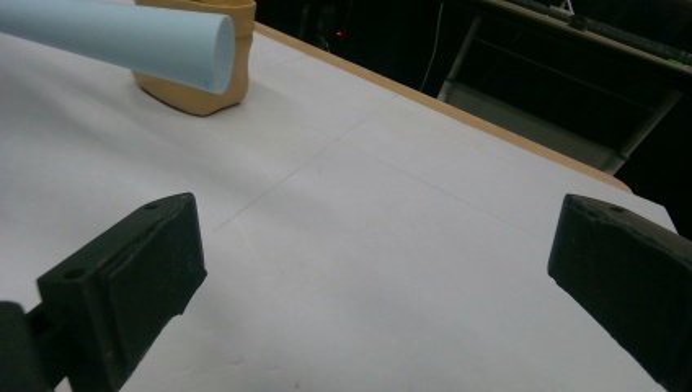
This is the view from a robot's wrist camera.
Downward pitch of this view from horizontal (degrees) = 36
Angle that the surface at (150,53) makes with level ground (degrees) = 89
